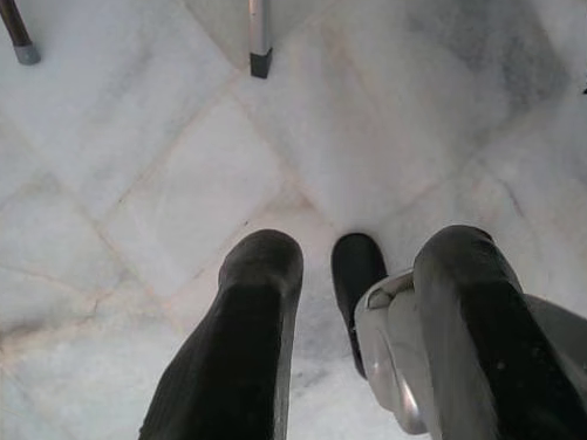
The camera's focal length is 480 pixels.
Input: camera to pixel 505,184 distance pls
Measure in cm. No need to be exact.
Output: 59 centimetres
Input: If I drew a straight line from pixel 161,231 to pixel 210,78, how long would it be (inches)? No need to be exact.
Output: 8 inches
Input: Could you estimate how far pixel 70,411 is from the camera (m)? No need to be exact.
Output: 0.64 metres
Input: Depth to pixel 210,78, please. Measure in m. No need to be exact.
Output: 0.61 metres
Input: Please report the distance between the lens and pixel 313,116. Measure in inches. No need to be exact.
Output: 24 inches
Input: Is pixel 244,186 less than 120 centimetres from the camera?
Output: yep
